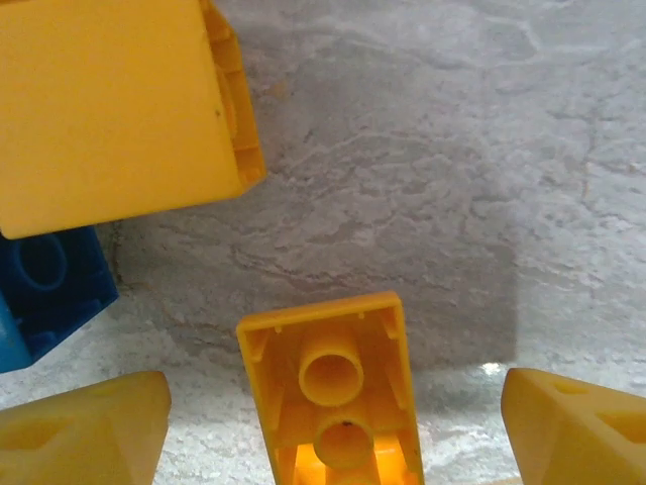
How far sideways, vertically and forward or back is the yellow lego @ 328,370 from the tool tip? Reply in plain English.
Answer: 1 millimetre left, 11 millimetres up and 5 millimetres back in the hand's frame.
